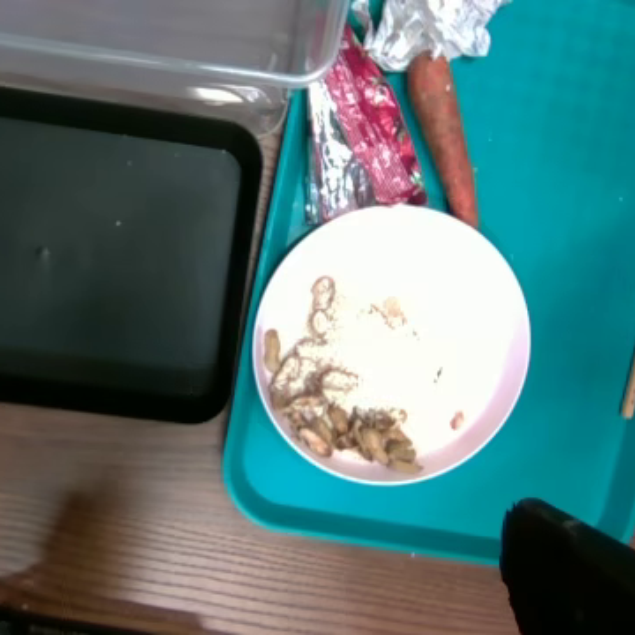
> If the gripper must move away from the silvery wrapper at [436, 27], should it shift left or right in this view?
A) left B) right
A
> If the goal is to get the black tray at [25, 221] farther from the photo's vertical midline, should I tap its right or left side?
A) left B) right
B
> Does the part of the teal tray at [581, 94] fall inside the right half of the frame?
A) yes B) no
A
